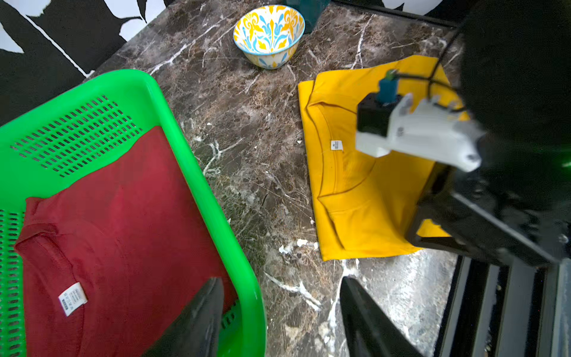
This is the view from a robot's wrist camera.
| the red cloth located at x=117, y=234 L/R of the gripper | Left |
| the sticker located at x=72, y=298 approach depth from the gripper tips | 8 cm |
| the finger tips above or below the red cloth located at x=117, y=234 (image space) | Below |
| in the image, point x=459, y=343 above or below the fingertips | Below |
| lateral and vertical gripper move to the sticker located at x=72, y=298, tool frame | Left 24 cm; down 13 cm |
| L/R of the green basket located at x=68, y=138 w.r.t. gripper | Left |
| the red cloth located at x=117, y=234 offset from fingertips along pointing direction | 13 cm |
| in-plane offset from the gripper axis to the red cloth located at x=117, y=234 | Left 21 cm; down 9 cm |
